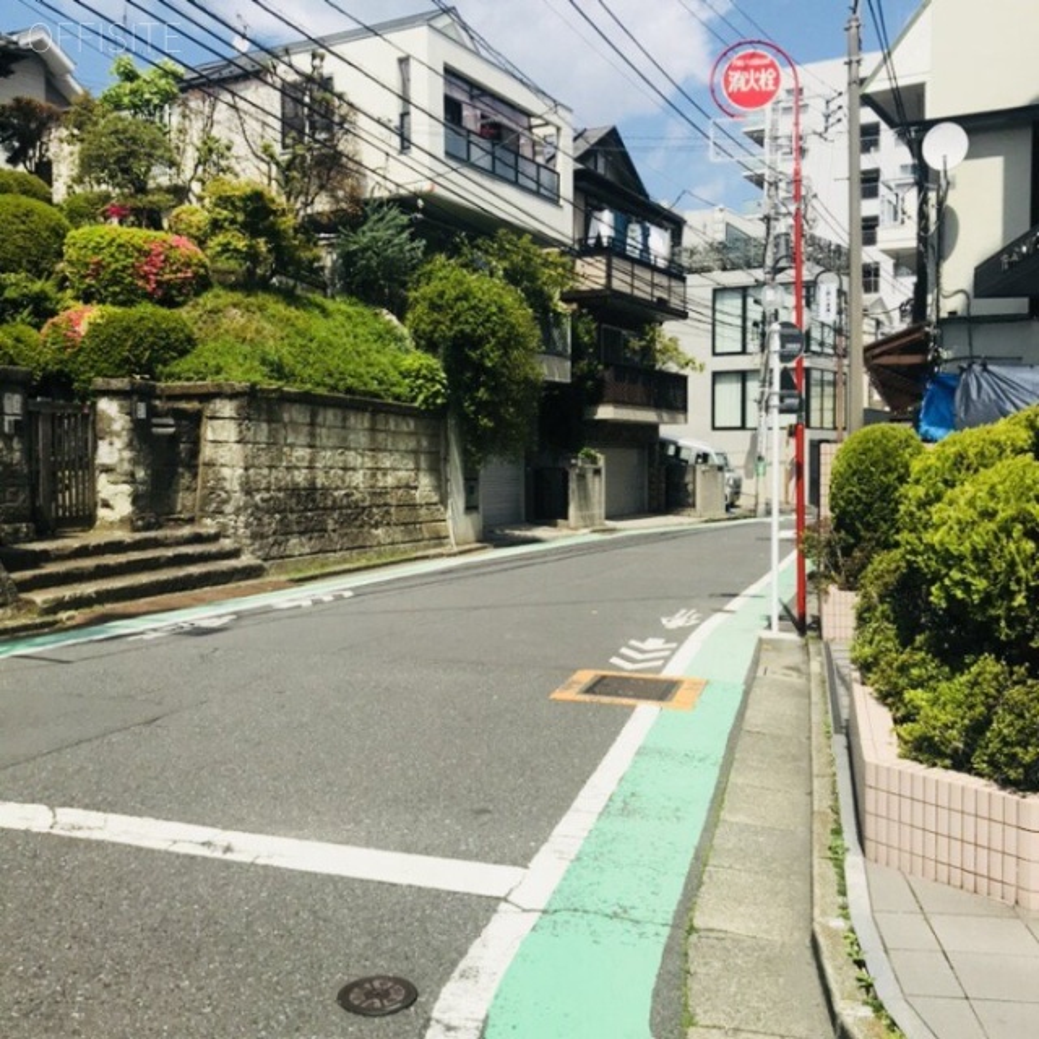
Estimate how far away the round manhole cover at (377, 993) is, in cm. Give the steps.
Opposite edges: (336, 1001), (418, 993)
Actual span ~ 27.8 cm
Span in pixels = sqrt((418 - 336)**2 + (1001 - 993)**2) = 82 px
Focal length ~ 1000 px
Distance from the camera = focal length * actual span / span in pixels = 1000 * 27.8 / 82 = 339.0 cm
